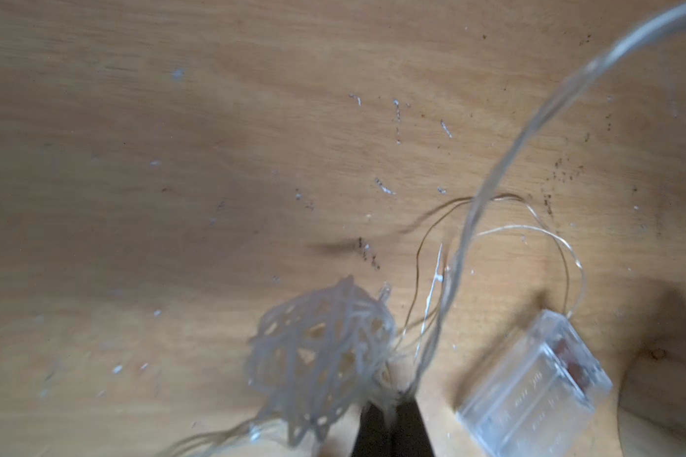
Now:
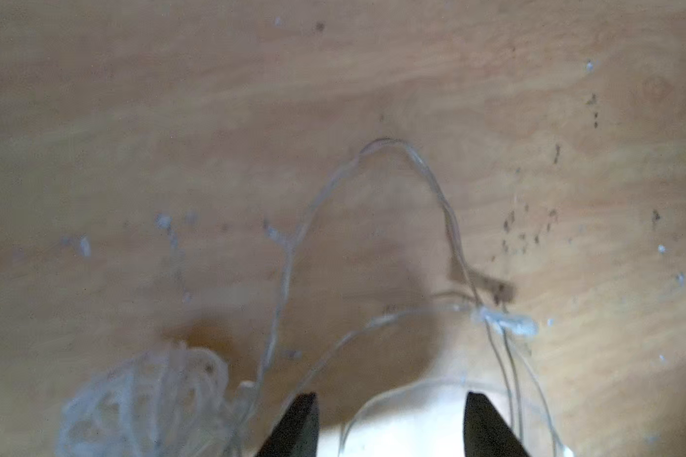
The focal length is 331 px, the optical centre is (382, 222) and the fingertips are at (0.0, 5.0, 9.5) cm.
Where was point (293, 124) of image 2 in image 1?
[463, 77]
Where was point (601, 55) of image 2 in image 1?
[615, 95]
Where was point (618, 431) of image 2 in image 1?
[600, 303]
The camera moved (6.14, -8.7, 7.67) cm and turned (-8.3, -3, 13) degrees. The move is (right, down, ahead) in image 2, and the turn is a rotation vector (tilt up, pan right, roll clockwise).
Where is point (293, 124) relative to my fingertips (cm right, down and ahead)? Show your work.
In image 1: (463, 77)
Lens distortion: small
With the camera's turn undone = (463, 77) rotated by (8.3, 3, -13) degrees = (445, -5)
Disparity in x = 445 - 293 = 152 px
Pixels from centre = 445 - 382 = 63 px
Depth = (focal length * move right - pixels from centre * move ahead) / disparity = (331 * 6.14 - 63 * 7.67) / 152 = (2032.34 - 483.21) / 152 = 1549.13 / 152 = 10.2 cm
Right of the camera = (x - centre x) * depth / focal length = (293 - 382) * 10.2 / 331 = -2.7 cm
Down from the camera = (y - centre y) * depth / focal length = (124 - 222) * 10.2 / 331 = -3.0 cm
From the fingertips = (right, down, depth) - fingertips = (-2.7, -3.0, 10.2) - (0.0, 5.0, 9.5) = (-2.7, -8.0, 0.7) cm
Between the fingers? no
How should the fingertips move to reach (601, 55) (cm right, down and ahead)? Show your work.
In image 1: (615, 95)
Lens distortion: small
With the camera's turn undone = (615, 95) rotated by (8.3, 3, -13) degrees = (618, -29)
Disparity in y = -29 - 55 = -84 px
Pixels from centre = -29 - 222 = -251 px
Depth = (focal length * move down - pixels from centre * move ahead) / disparity = (331 * (-8.7) - (-251) * 7.67) / (-84) = (-2879.7 - (-1925.17)) / (-84) = -954.53 / (-84) = 11.4 cm
Right of the camera ≈ 7.6 cm
Down from the camera ≈ -5.4 cm
From the fingertips = (right, down, depth) - fingertips = (7.6, -5.4, 11.4) - (0.0, 5.0, 9.5) = (7.6, -10.4, 1.9) cm
Between the fingers? no
